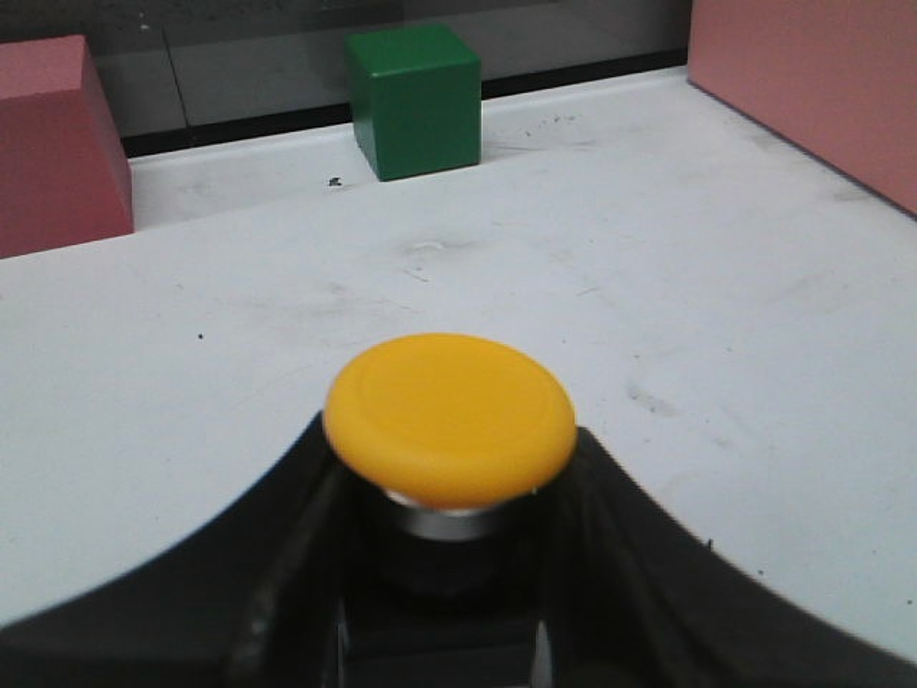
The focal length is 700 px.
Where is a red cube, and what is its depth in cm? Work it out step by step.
Position in the image: (65, 171)
Edge pixels: (56, 40), (66, 244)
Size in pixels = √((66 - 56)² + (244 - 40)²) = 204 px
True size ≈ 8.0 cm
Depth = focal length · true size / size in pixels = 700 · 8.0 / 204 = 27.5 cm
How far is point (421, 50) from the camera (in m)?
0.30
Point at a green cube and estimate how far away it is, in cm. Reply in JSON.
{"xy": [416, 75], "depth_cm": 29.0}
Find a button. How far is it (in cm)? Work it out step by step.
Position in the image: (453, 422)
Edge pixels: (324, 421), (573, 421)
Size in pixels = 573 - 324 = 249 px
True size ≈ 3.7 cm
Depth = focal length · true size / size in pixels = 700 · 3.7 / 249 = 10.4 cm
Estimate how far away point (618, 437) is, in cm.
20.0
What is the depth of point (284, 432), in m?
0.20
